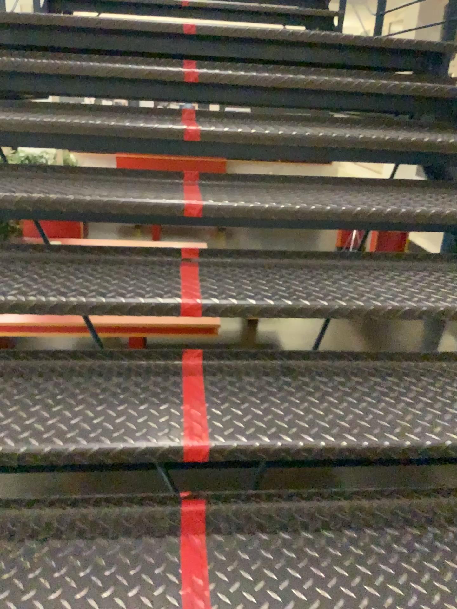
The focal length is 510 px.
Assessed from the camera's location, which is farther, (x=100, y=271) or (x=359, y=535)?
(x=100, y=271)

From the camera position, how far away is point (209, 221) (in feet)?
4.73

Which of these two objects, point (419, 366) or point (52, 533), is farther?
point (419, 366)

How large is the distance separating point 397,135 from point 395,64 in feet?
2.07

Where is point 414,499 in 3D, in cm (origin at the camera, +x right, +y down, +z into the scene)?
(40, 43, 110)

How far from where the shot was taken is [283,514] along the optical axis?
3.43 ft

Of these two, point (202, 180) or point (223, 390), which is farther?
point (202, 180)

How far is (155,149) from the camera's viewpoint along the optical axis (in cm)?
160

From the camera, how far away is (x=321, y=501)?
3.52 ft

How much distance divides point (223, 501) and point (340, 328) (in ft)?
1.67

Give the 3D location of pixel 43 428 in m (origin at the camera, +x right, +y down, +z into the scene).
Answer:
(-0.36, 0.26, 1.01)

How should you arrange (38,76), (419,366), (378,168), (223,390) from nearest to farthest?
1. (223,390)
2. (419,366)
3. (378,168)
4. (38,76)

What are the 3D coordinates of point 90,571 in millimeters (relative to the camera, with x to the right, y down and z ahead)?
(-243, 484, 905)

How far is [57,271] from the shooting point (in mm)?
1322

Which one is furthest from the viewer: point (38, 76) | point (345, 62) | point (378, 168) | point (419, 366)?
point (345, 62)

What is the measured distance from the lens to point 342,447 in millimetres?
1020

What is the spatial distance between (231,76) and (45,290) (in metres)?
1.25

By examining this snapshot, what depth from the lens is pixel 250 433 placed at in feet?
3.34

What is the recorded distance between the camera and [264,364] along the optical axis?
1252 mm

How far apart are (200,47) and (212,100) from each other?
314mm

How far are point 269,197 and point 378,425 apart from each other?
70 centimetres

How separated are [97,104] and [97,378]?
110cm

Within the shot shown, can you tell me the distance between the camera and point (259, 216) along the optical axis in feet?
4.61
